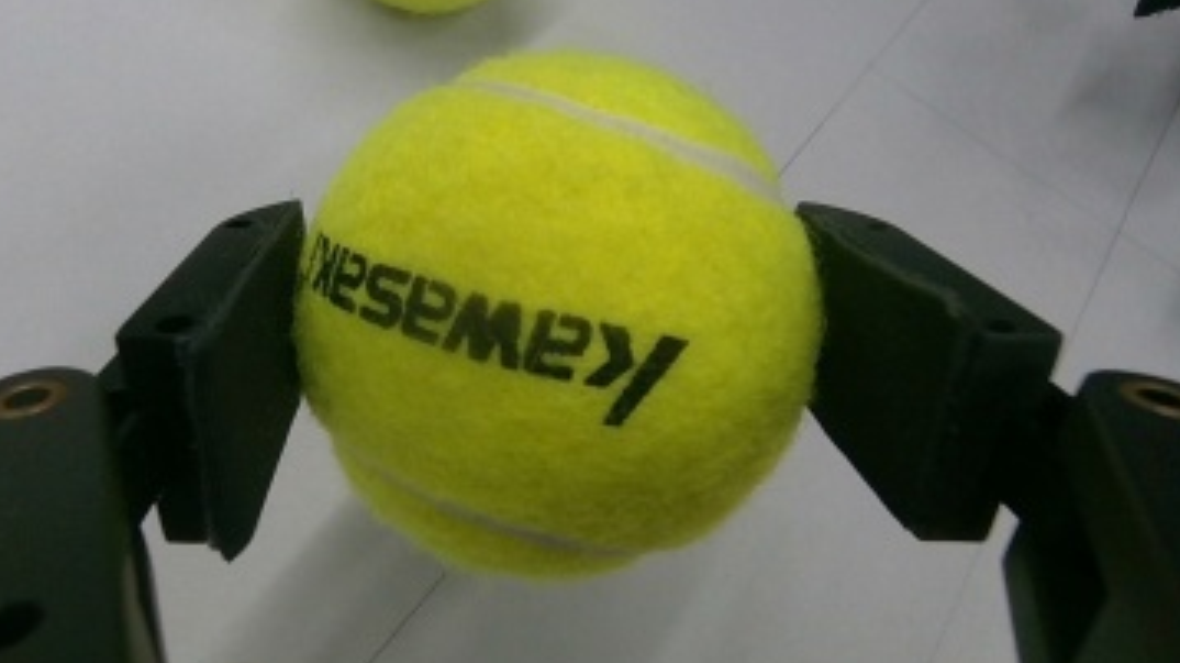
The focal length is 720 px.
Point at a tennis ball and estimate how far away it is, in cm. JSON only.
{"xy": [555, 324], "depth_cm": 7.9}
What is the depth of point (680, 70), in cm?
22.7
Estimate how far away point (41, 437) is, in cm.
6.7
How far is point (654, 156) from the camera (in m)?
0.083
